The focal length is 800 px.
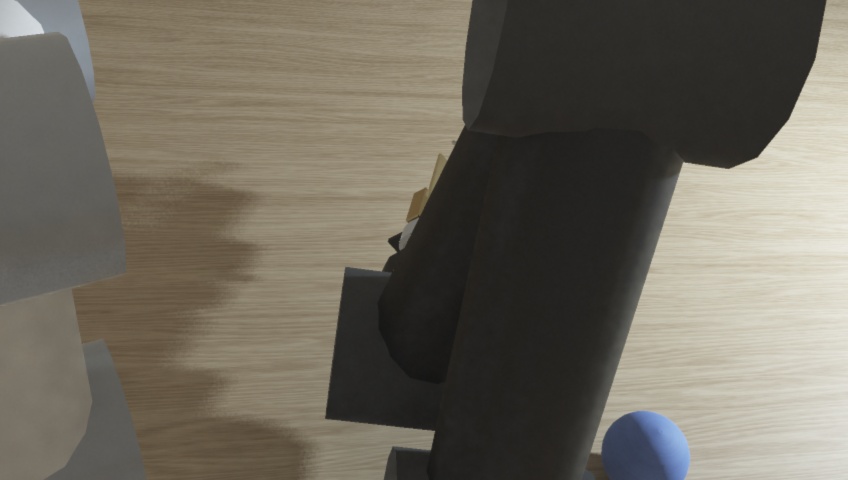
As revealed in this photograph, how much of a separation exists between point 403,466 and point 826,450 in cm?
44.7

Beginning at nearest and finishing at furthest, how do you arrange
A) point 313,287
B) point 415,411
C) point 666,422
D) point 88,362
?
point 88,362 < point 415,411 < point 666,422 < point 313,287

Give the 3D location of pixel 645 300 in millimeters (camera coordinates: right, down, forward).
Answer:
(220, 60, 797)

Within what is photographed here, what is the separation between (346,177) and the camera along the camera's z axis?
2.802 ft

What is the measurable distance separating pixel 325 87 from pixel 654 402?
1.725 ft

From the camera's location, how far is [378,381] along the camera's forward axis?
1.708 feet

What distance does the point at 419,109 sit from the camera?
96.5cm

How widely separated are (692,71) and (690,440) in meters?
0.470

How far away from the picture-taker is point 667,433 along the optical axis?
604 mm

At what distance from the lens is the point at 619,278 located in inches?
13.87

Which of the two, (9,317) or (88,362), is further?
(88,362)

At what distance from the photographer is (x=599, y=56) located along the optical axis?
294 mm

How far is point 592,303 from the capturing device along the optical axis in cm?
35.2

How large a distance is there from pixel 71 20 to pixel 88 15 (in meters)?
0.634

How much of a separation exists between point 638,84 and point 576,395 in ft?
0.499

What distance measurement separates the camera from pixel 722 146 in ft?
1.062

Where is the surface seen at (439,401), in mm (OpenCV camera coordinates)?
(10, 106, 529)

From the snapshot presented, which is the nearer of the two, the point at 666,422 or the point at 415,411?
the point at 415,411

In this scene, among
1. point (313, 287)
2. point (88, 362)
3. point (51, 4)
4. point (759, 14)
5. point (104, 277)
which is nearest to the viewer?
point (104, 277)

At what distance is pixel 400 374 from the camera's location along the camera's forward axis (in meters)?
0.521

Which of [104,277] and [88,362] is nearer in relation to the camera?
[104,277]

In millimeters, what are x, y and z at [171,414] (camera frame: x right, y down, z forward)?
(-195, 135, 620)

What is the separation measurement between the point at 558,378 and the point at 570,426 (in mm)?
32
